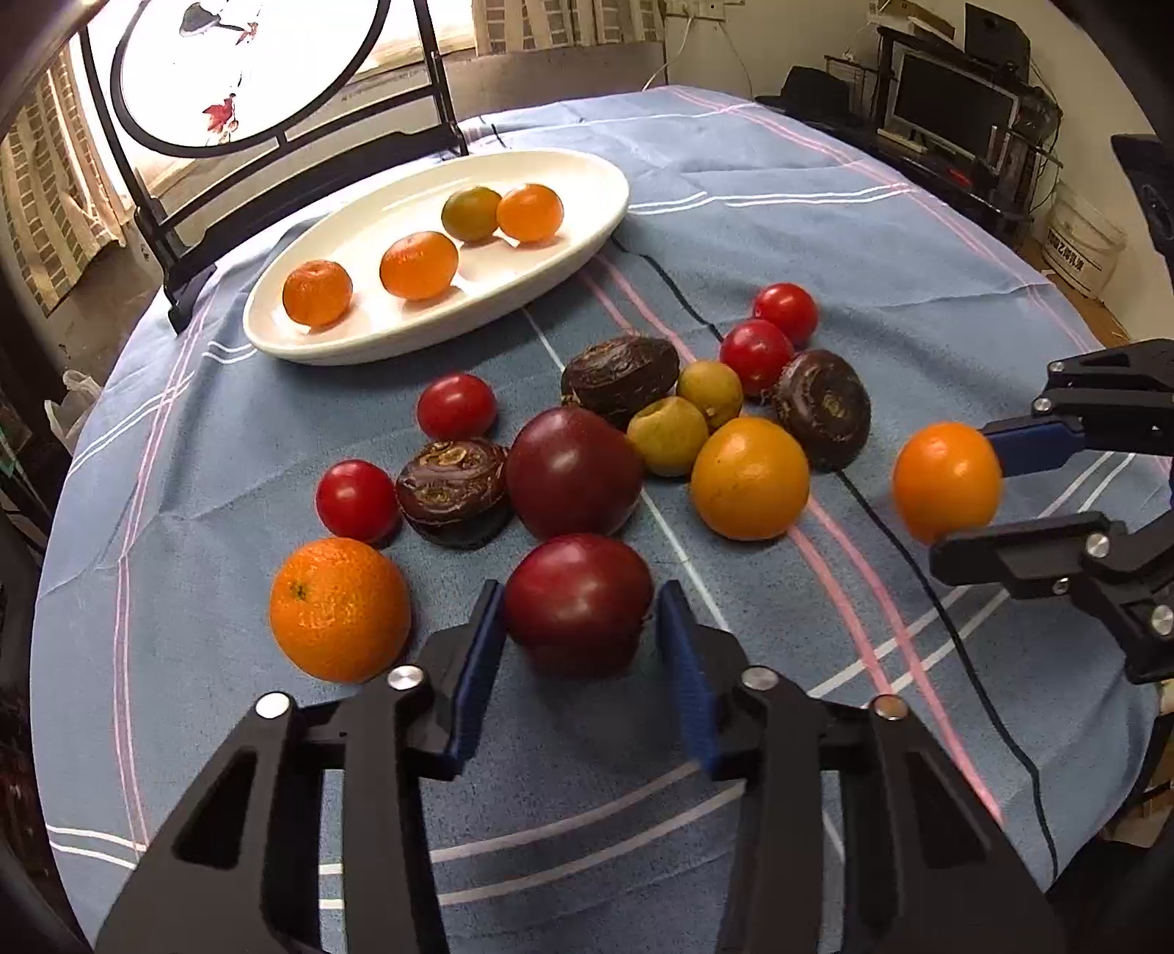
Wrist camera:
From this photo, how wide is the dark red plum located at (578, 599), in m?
0.036 m.
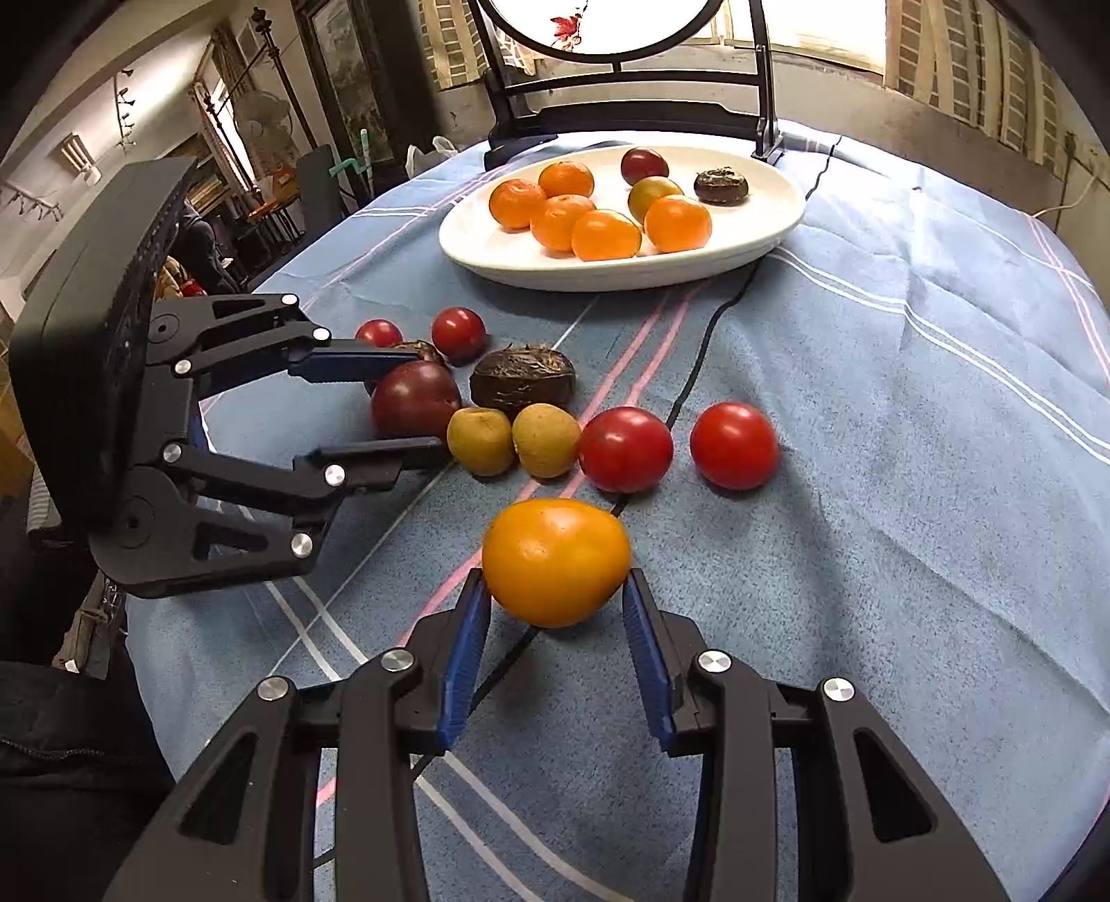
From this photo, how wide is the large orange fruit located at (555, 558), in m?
0.040 m.
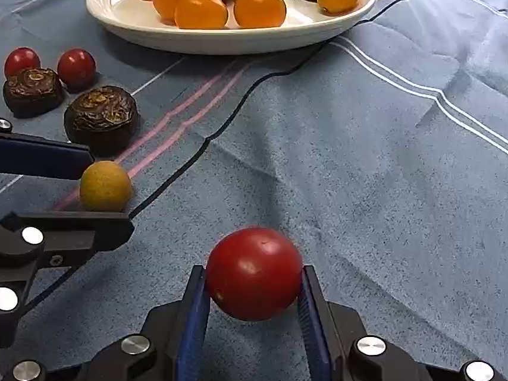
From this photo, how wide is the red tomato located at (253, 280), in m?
0.030 m.
